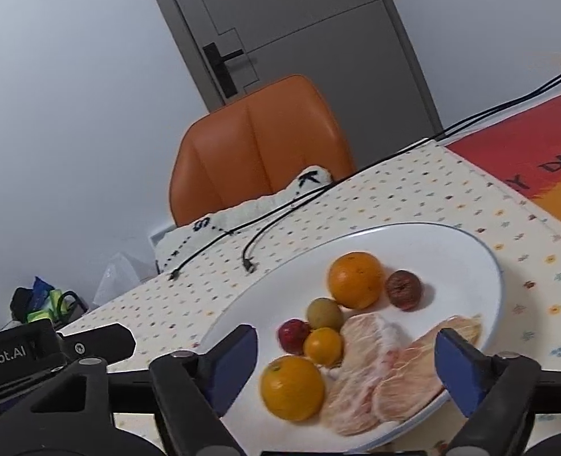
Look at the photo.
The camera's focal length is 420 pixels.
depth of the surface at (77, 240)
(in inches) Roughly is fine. 73
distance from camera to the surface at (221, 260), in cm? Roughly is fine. 54
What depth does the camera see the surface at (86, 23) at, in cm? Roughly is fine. 154
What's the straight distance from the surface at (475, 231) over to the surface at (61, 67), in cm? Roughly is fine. 185
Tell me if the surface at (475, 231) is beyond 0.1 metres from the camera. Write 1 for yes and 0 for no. 1
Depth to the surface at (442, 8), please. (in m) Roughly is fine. 1.20
